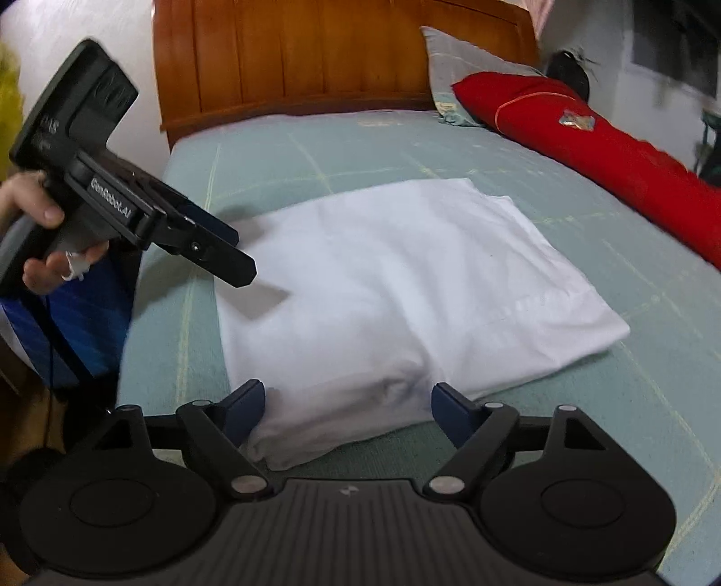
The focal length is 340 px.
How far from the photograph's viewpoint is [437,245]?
9.25 inches

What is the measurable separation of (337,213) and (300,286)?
98 millimetres

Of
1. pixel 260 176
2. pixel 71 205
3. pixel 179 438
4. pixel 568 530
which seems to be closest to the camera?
pixel 568 530

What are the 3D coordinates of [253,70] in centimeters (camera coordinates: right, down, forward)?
(-26.9, -66.7, 72.9)

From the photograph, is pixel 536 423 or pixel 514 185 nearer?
pixel 536 423

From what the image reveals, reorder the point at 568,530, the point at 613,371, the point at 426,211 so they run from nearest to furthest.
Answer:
the point at 568,530 < the point at 613,371 < the point at 426,211

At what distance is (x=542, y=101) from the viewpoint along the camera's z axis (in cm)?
61.7

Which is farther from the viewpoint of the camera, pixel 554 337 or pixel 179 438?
pixel 554 337

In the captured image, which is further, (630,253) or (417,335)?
(630,253)

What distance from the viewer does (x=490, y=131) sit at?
76.8 cm

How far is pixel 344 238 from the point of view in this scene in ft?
0.814

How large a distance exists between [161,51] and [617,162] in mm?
1111

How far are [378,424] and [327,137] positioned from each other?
566 mm

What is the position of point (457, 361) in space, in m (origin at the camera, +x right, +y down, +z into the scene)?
(0.052, 0.025, 0.155)

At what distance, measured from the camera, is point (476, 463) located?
6.3 centimetres

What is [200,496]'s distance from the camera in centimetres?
5.0

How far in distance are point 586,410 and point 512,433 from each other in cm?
11.6

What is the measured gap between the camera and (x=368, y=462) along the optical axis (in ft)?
0.451

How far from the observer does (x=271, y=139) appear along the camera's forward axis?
0.571 metres

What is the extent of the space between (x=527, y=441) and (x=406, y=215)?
22.6cm

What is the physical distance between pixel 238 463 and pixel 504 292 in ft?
0.610

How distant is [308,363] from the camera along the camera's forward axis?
0.163 m

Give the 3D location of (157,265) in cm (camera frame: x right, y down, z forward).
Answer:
(-17.4, -4.1, 26.4)
